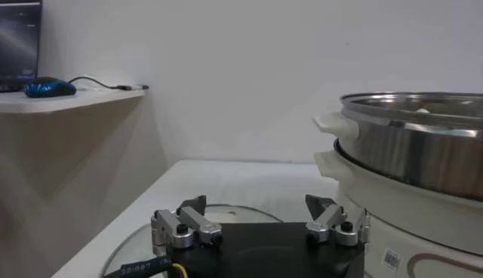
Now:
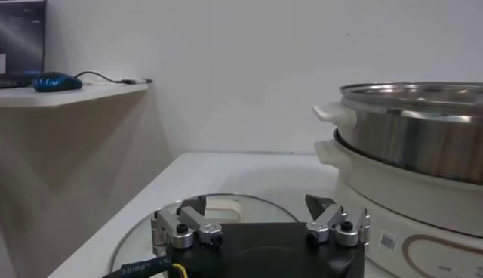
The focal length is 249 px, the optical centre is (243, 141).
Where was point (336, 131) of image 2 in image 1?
[337, 142]
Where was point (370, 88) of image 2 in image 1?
[371, 97]
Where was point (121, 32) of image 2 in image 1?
[118, 38]
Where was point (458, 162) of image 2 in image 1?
[465, 178]
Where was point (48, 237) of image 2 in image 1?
[38, 246]
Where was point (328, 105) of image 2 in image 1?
[328, 115]
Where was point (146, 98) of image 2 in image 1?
[142, 104]
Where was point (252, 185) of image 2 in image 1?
[249, 195]
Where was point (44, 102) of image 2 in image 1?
[36, 108]
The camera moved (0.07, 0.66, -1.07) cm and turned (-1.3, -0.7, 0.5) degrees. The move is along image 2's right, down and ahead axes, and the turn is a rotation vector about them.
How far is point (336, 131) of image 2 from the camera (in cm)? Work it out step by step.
Match in image 1: (337, 142)
Lens distortion: small
With the camera's turn undone = (337, 142) rotated by (1.3, 0.7, -0.5) degrees = (340, 136)
Disparity in y = 136 - 131 = 5 px, too small to triangulate
Depth: about 38.9 cm
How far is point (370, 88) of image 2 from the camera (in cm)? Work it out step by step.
Match in image 1: (371, 97)
Lens distortion: small
With the camera's turn undone = (371, 97) rotated by (1.3, 0.7, -0.5) degrees = (375, 90)
Disparity in x = 375 - 370 = 5 px, too small to triangulate
Depth: about 42.2 cm
